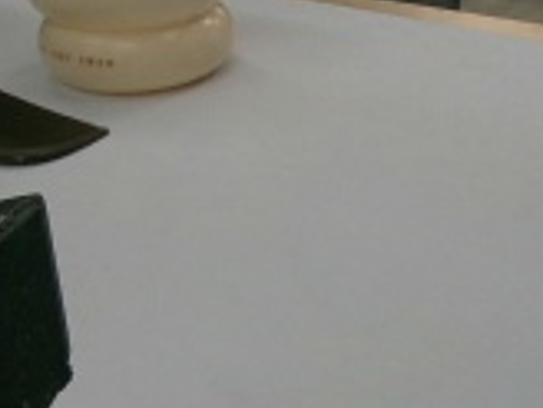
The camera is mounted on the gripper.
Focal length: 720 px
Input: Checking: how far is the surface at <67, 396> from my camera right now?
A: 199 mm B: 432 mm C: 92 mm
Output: A
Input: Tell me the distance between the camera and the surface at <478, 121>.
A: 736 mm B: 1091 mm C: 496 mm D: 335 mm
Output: D
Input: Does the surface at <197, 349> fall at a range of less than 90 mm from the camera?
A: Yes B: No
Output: B
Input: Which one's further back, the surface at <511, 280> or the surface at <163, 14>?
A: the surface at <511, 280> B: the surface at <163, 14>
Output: B
